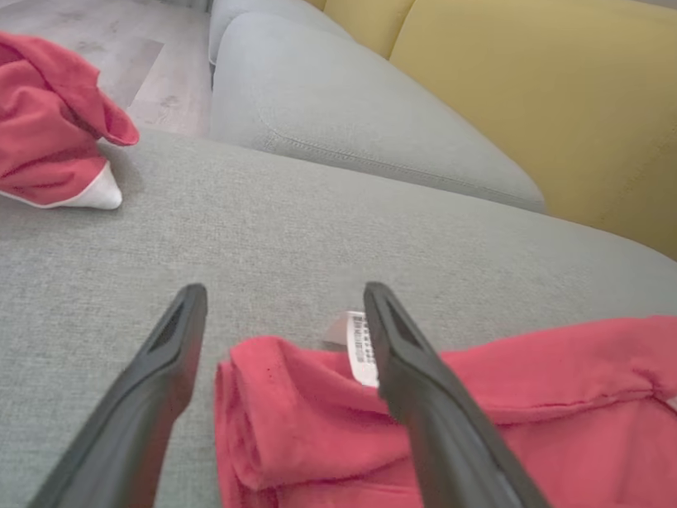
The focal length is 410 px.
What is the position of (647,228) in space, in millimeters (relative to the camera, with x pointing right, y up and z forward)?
(525, 43, 750)

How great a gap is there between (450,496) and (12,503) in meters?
0.13

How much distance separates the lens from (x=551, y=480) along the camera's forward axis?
187mm

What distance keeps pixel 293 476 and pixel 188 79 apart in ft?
6.10

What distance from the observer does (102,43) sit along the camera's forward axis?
1.68 metres

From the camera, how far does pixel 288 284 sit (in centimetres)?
22.2

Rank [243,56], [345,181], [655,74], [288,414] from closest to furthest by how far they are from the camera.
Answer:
[288,414], [345,181], [655,74], [243,56]

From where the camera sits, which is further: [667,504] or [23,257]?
[667,504]

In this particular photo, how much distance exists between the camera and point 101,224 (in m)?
0.20

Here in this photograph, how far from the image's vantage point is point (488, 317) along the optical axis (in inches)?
10.57

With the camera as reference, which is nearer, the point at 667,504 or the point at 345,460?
the point at 345,460

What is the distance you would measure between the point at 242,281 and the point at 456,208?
0.27m

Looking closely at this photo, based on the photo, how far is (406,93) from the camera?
0.92 metres

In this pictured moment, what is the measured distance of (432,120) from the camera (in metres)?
0.80

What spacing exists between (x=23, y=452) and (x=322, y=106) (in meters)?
0.62

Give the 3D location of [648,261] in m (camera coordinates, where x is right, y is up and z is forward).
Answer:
(0.374, -0.009, 0.532)

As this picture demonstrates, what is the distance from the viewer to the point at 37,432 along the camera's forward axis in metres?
0.12

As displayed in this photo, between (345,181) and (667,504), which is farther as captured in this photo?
(345,181)

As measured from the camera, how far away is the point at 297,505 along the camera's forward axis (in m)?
0.13

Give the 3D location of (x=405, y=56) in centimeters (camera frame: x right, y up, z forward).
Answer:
(23.1, 69.1, 146.8)

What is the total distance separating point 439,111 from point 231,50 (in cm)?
54.7

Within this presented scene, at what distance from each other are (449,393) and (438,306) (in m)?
0.19

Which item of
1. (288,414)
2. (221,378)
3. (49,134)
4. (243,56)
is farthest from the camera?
(243,56)
